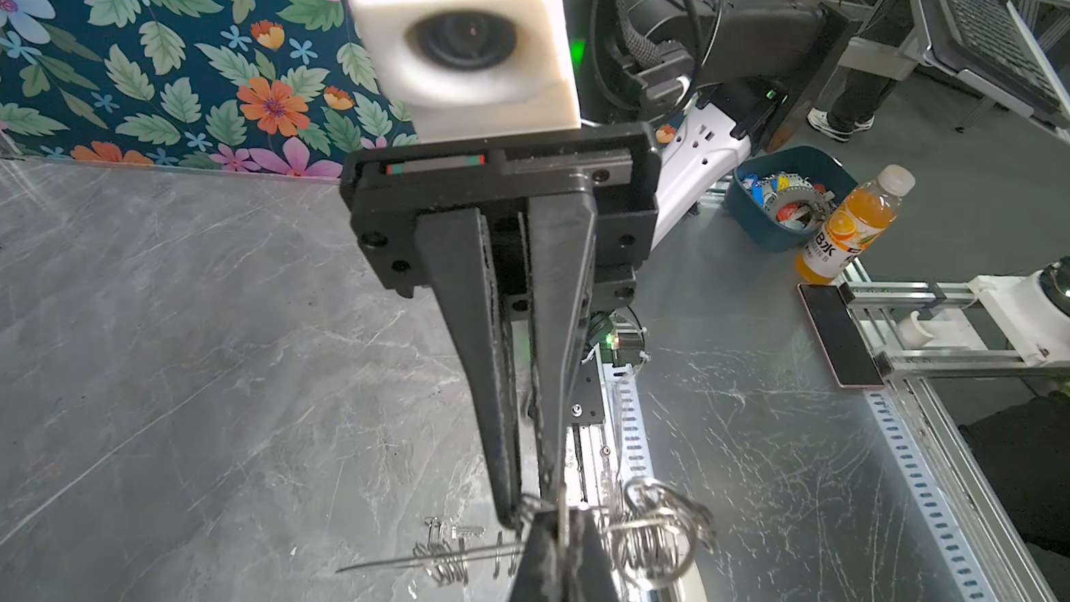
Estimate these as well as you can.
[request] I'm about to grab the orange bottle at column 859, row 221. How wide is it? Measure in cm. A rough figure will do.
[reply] 7 centimetres
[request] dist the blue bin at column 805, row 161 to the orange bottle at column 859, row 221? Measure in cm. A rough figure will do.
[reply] 24 centimetres
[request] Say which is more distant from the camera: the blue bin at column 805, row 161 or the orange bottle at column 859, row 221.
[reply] the blue bin
